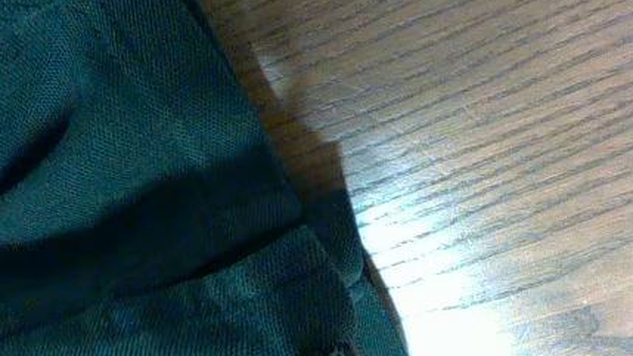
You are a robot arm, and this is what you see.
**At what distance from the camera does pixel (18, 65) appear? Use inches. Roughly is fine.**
The camera is 5 inches from pixel (18, 65).

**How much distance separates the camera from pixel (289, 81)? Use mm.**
Roughly 125 millimetres from the viewpoint.

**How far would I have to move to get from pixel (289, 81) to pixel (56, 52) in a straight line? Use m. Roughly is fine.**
It's about 0.06 metres.

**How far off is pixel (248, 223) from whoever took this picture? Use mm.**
Depth: 137 millimetres.

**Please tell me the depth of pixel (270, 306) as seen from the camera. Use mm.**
Estimated at 137 millimetres.

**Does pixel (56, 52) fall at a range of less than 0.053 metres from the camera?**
nope

